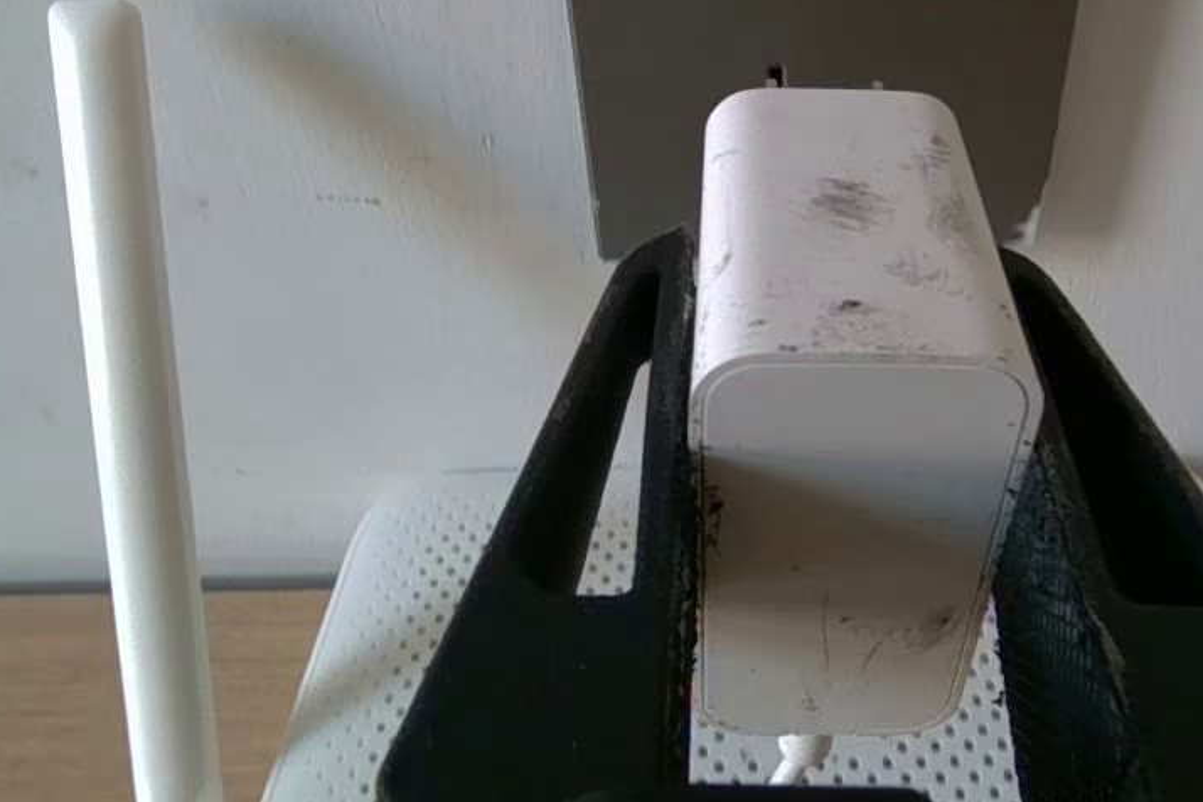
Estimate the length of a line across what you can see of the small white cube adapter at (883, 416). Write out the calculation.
Physical size ≈ 3.1 cm
Endpoints: (691, 416), (1042, 416)
Size in the image = 1042 - 691 = 351 px
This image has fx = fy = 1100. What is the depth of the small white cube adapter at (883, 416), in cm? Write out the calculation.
Depth = focal length × physical size / size in the image = 1100 × 3.1 / 351 = 9.7 cm
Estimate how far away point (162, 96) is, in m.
0.199
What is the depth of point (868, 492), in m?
0.101
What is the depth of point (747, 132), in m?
0.121
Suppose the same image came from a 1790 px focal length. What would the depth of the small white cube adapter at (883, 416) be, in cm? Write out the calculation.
Depth = focal length × physical size / size in the image = 1790 × 3.1 / 351 = 15.8 cm
